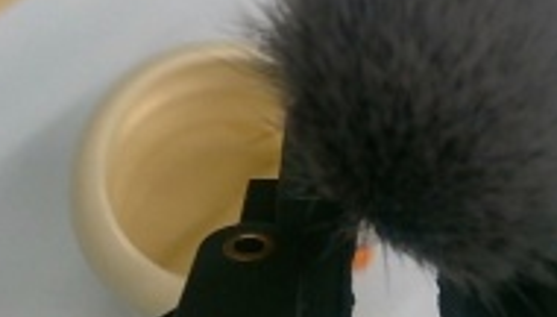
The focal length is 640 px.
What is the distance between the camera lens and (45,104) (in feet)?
1.043

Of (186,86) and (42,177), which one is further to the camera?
(42,177)

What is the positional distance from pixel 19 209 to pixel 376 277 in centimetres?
16.6

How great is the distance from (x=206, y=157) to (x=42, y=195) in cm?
7.7

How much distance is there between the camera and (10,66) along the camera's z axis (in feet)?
1.062

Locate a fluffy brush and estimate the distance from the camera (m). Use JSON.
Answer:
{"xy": [441, 83], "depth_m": 0.068}

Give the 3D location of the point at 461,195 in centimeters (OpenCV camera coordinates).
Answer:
(2.0, 0.4, 6.8)

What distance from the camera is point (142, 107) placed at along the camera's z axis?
0.772 ft

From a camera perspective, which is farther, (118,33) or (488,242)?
(118,33)

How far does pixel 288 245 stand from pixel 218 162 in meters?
0.225

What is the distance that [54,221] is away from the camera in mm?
298

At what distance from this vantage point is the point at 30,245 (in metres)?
0.294

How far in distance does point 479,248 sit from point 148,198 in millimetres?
236

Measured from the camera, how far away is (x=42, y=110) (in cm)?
31.7

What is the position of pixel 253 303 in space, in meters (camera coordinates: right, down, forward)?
(-0.002, 0.015, 0.068)

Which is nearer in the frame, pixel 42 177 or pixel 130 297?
pixel 130 297

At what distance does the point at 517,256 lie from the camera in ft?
0.225

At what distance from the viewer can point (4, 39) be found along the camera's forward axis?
12.91 inches
